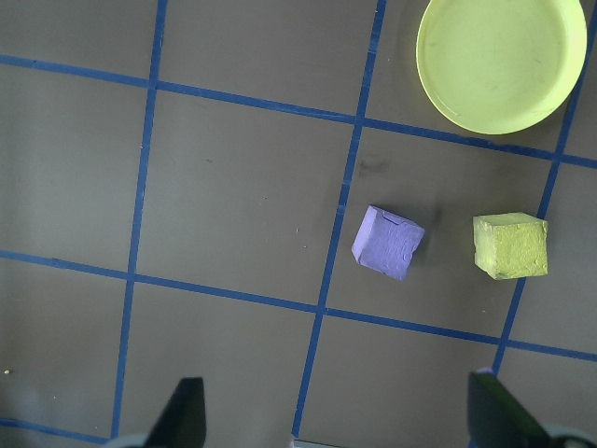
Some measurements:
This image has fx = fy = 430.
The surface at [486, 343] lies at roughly 0.556 m from the camera.
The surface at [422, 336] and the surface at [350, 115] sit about 0.294 m from each other.
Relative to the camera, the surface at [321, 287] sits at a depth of 0.546 m.
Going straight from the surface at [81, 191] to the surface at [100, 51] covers 0.167 m.
